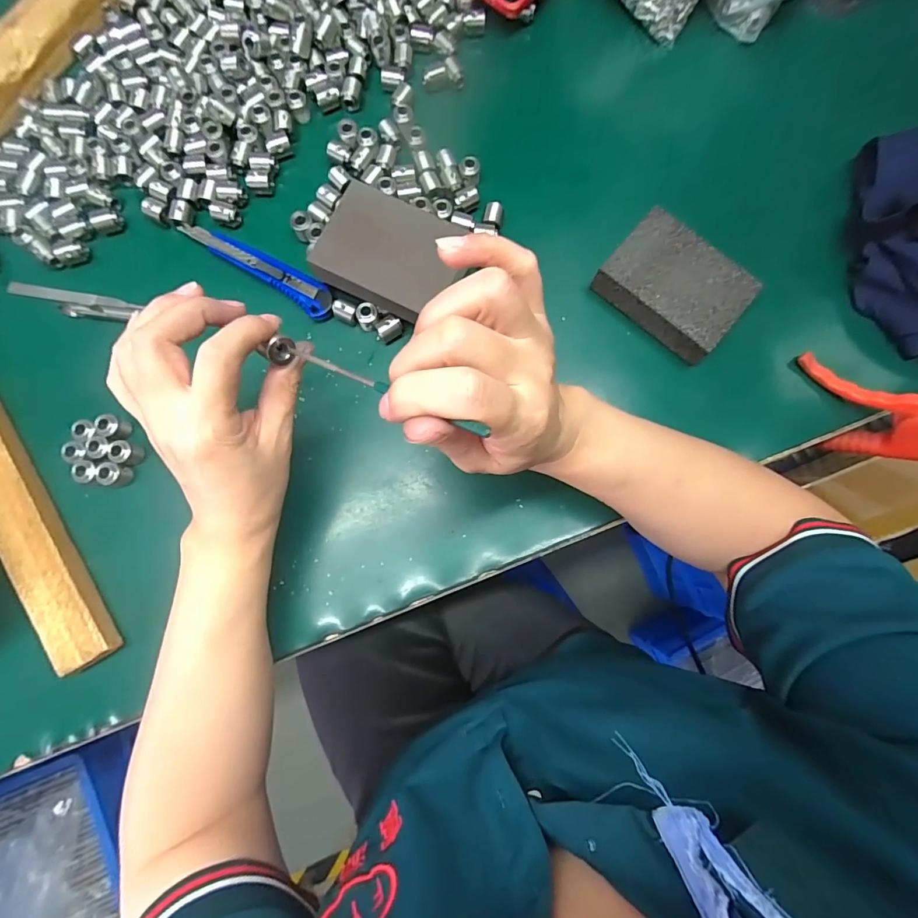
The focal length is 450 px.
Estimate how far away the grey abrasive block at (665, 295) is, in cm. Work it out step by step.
Edges: (620, 244), (731, 328)
Real size across the view ≈ 10.5 cm
Size in the image = √((731 - 620)² + (328 - 244)²) = 139 px
Distance = focal length × real size / size in the image = 450 × 10.5 / 139 = 34.0 cm
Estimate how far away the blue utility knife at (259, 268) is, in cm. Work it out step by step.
Edges: (187, 225), (329, 318)
Real size across the view ≈ 13.1 cm
Size in the image = √((329 - 187)² + (318 - 225)²) = 170 px
Distance = focal length × real size / size in the image = 450 × 13.1 / 170 = 34.7 cm
